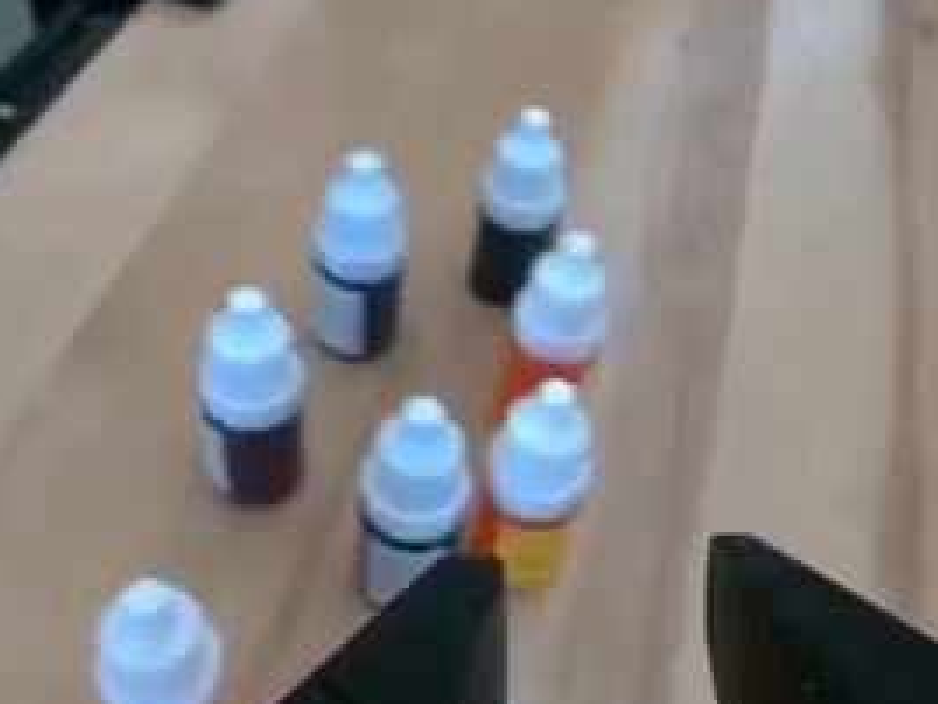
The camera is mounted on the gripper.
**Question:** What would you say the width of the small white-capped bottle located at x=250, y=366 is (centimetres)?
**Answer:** about 1.8 centimetres

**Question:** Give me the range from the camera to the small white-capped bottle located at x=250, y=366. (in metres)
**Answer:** about 0.198 metres

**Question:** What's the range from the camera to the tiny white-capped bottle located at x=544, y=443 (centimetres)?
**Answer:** about 19.1 centimetres

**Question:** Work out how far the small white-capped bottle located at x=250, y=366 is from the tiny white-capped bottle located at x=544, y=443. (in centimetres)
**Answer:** about 5.3 centimetres

